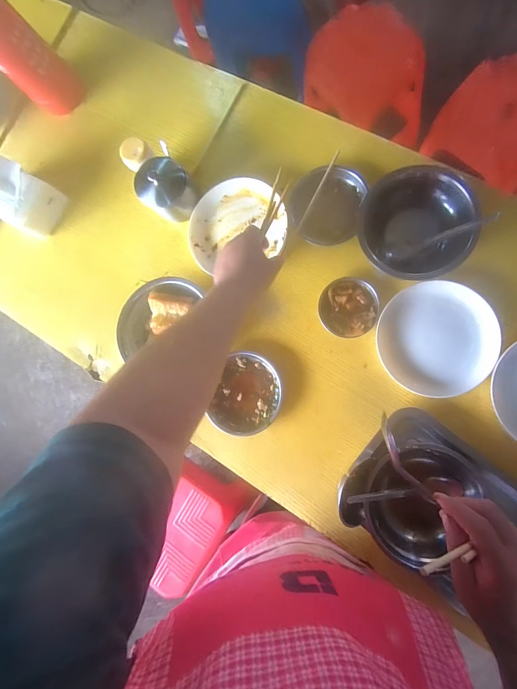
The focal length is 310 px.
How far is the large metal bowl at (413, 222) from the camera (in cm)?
46.4
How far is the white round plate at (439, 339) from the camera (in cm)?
47.2
